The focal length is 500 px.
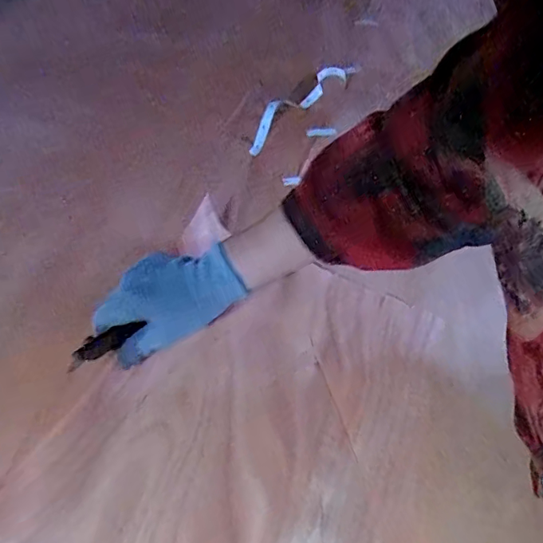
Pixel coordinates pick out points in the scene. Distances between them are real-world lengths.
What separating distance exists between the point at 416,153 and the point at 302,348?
0.23 m

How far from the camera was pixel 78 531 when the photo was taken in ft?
1.23

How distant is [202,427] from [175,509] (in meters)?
0.07

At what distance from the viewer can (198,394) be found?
0.47m

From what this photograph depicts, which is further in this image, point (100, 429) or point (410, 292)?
point (410, 292)

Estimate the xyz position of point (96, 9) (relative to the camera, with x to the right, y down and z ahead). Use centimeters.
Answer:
(-17.2, -25.9, 48.8)

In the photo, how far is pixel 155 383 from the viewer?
18.47 inches

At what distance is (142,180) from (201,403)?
1.326 feet

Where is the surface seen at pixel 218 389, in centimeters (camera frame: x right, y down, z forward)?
(-5.0, 11.3, 47.4)

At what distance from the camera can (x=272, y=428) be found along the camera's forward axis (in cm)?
44.9

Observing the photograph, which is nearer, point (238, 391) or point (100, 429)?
point (100, 429)

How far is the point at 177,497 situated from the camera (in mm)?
406

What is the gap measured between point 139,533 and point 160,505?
0.02m

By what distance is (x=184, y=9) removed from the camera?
0.88 meters

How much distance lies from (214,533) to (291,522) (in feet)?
0.20

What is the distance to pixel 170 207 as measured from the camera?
2.548 ft

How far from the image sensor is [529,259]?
0.30 m

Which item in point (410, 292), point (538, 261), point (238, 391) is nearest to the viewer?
point (538, 261)

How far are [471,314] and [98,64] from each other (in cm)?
52.5

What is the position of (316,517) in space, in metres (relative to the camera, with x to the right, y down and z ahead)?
(0.037, 0.201, 0.404)

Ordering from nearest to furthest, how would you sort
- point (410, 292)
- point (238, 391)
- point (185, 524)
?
point (185, 524), point (238, 391), point (410, 292)

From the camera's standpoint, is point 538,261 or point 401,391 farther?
point 401,391

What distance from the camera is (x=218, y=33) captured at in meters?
1.04
